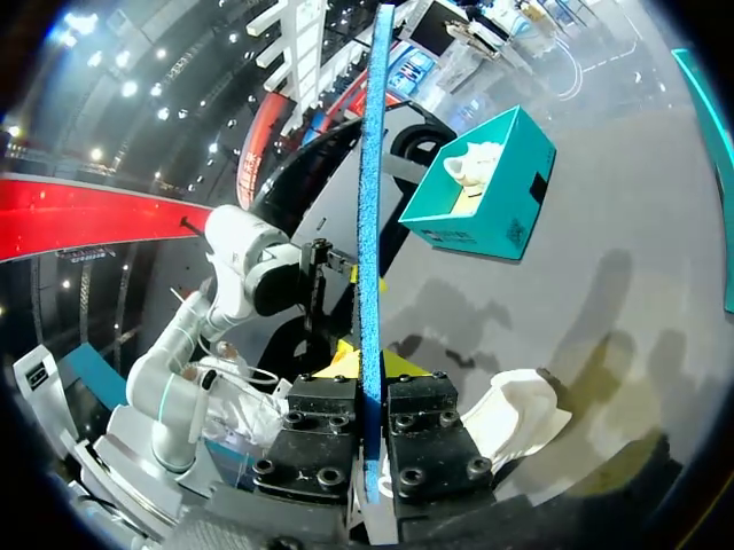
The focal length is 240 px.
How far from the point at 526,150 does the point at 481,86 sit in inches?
207.93

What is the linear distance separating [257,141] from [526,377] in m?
7.421

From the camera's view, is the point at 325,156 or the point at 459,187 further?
the point at 325,156

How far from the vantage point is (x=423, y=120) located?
257.6 cm

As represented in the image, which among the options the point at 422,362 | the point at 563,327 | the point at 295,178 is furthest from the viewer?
the point at 295,178

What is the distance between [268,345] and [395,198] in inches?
87.51

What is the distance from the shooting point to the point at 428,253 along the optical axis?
75.5 cm

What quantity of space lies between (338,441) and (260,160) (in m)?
7.227

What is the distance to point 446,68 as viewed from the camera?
15.506ft

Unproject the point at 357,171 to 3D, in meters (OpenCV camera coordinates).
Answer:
(-0.134, -0.999, 2.474)

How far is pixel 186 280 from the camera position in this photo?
5.434 metres

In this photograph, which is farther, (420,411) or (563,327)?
(563,327)

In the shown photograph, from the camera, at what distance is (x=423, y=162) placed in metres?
2.635

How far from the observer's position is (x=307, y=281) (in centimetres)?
30.5

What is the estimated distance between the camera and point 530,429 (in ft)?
0.527

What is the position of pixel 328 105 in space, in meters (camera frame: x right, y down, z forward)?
(-1.259, -4.842, 6.225)

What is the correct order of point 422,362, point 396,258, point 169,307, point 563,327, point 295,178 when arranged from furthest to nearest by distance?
1. point 169,307
2. point 295,178
3. point 396,258
4. point 422,362
5. point 563,327

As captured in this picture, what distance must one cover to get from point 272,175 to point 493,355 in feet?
8.560

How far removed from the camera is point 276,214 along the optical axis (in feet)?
8.229

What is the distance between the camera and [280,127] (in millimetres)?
5833

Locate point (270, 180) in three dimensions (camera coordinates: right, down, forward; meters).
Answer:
(-1.072, -0.903, 2.354)

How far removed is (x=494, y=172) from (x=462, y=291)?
267 millimetres

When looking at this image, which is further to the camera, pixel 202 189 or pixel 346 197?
pixel 202 189
